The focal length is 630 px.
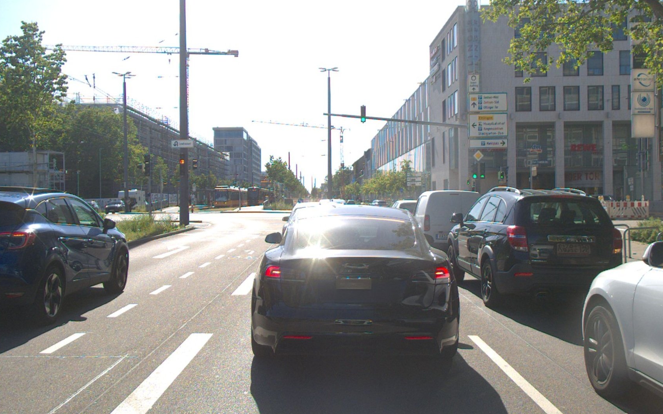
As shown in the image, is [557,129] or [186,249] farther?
[557,129]

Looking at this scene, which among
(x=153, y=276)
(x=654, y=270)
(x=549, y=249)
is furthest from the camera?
(x=153, y=276)

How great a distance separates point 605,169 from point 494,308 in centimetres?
6383

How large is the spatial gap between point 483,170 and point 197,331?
66.6 m

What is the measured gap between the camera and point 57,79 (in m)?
18.1

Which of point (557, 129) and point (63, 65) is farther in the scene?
point (557, 129)

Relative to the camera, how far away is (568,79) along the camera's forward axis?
66694mm

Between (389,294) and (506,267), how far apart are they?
389cm

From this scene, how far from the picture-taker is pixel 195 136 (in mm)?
32701

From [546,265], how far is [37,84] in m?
14.9

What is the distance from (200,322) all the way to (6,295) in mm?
2218

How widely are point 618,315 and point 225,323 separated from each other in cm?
461

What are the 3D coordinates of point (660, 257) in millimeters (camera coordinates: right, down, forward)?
(2132, 314, 4052)

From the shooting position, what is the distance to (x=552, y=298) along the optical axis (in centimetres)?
856

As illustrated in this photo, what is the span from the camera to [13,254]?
273 inches

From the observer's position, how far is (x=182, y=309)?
8.87 m

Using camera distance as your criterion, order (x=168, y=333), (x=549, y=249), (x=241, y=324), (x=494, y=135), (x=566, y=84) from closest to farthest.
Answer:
(x=168, y=333)
(x=241, y=324)
(x=549, y=249)
(x=494, y=135)
(x=566, y=84)

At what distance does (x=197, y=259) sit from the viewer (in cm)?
1584

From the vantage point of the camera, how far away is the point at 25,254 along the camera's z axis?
23.2ft

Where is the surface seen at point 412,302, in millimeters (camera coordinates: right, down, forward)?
(678, 760, 5284)

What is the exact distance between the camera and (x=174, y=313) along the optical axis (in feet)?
27.8

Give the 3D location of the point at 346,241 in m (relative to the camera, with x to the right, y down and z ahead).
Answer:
(0.20, 0.42, 8.16)

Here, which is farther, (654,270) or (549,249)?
(549,249)
